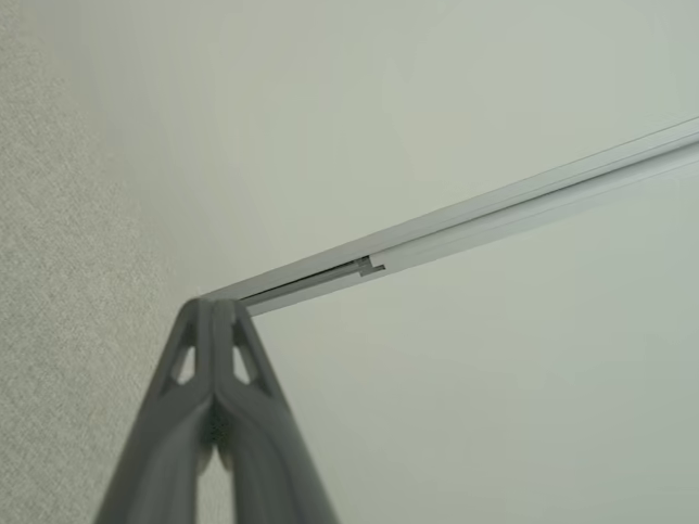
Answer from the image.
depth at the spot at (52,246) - 24.5 centimeters
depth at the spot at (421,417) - 86.6 centimeters
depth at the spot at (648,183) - 73.3 centimeters
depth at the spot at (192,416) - 7.3 centimeters
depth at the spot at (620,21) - 64.7 centimeters
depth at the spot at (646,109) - 69.0 centimeters
